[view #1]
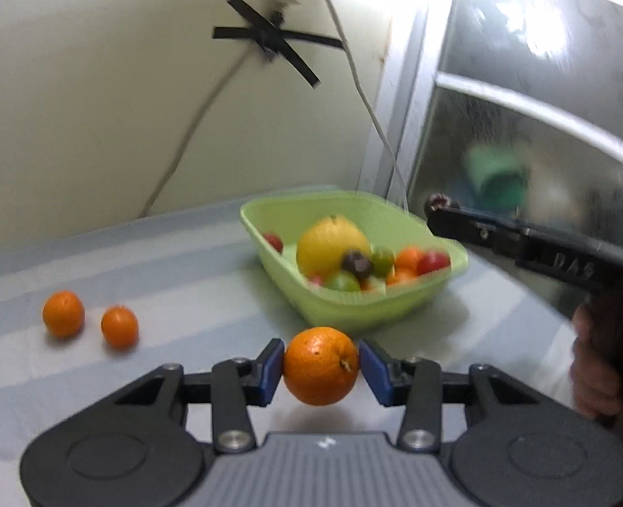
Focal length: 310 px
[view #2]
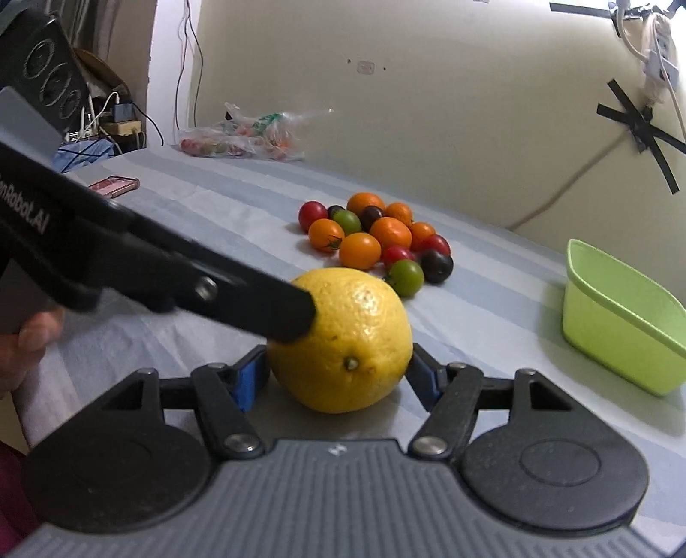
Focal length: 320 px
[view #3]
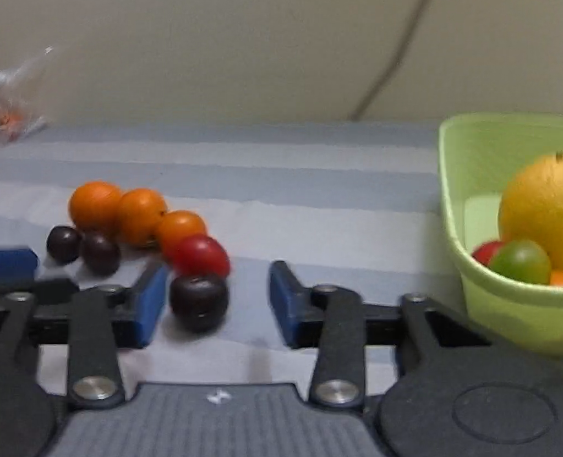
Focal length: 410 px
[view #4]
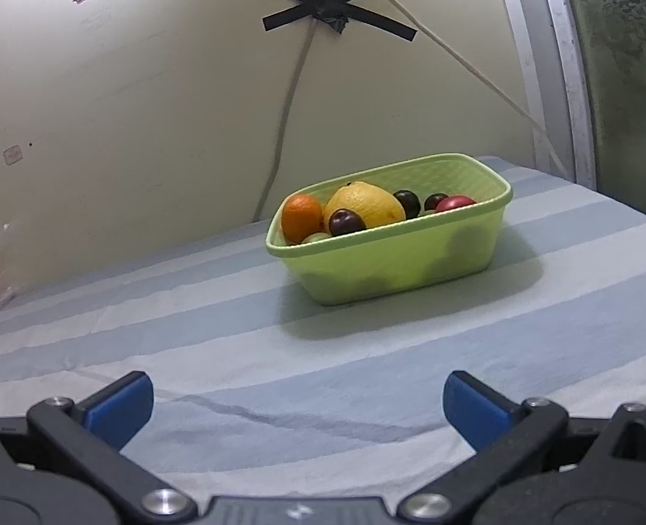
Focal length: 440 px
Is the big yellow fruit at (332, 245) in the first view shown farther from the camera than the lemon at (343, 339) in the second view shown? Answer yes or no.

yes

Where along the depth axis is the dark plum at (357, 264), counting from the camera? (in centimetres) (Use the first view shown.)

23.5

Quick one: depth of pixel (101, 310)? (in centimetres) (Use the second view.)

17.4

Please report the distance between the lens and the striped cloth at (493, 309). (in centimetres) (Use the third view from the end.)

23.4

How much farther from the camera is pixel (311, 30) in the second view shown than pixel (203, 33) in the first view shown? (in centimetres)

20.3

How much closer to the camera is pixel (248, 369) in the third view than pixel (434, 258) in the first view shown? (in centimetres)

9.2

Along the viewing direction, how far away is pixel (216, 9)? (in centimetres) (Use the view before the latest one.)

39.4

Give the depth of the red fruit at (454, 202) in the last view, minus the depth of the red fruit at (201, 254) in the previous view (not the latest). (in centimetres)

7.9

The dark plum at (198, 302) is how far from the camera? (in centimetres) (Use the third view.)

18.1

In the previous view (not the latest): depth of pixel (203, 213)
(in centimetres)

28.5

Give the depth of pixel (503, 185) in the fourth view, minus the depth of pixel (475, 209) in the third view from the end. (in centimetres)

-22.4

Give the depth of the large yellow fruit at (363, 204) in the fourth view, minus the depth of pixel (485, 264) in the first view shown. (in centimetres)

-5.5

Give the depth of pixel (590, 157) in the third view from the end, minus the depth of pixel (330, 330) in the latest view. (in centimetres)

7.4

